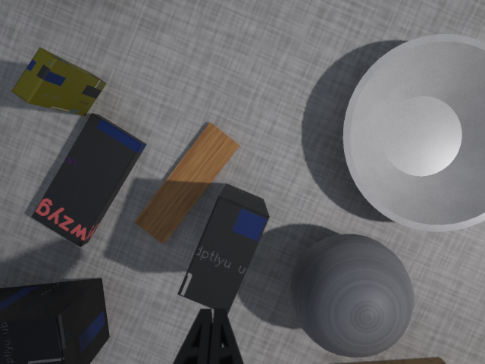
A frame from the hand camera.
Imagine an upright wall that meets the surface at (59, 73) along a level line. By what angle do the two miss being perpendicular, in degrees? 90
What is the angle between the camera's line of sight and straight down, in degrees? 4
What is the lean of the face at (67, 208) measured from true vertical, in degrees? 90
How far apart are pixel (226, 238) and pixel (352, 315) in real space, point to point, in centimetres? 6.2
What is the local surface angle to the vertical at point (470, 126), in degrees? 49
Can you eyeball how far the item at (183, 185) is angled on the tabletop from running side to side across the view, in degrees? 52
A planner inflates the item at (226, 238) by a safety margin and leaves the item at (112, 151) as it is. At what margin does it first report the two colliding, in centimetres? 4.8
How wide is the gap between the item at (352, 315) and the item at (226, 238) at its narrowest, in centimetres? 2.6
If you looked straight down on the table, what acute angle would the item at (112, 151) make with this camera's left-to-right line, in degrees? 58
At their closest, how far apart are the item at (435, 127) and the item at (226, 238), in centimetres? 4.3
